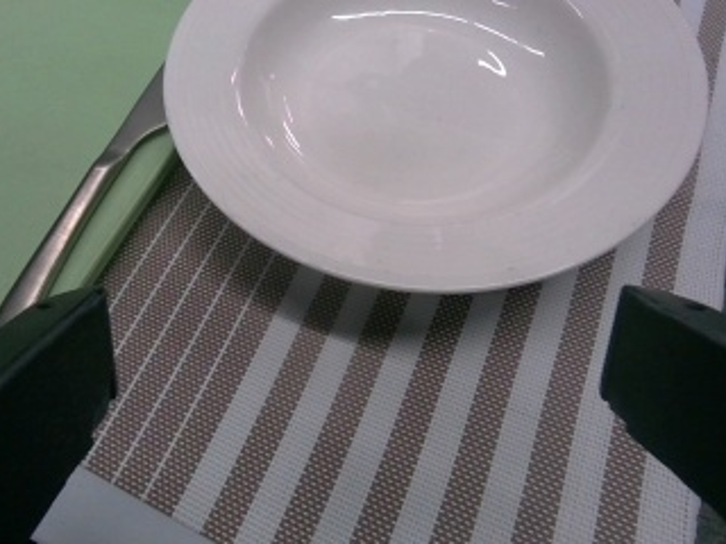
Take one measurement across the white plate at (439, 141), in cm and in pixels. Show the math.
Actual span ≈ 19.1 cm
Edge pixels: (178, 146), (697, 146)
Span in the image = 697 - 178 = 519 px
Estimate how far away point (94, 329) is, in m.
0.08
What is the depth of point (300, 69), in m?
0.23
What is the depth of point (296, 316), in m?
0.19
